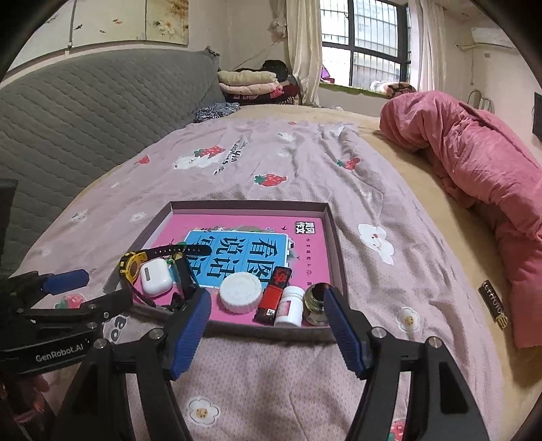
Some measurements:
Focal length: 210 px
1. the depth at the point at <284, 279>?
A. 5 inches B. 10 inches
B
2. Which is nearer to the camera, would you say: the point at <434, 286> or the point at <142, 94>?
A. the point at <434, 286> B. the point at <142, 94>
A
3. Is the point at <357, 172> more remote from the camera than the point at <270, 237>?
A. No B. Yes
B
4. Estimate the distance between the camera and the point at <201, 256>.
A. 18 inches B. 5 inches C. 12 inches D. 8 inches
C
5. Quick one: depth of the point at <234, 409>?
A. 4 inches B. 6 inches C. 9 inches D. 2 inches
B
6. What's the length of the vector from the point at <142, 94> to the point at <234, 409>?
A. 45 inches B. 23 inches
A
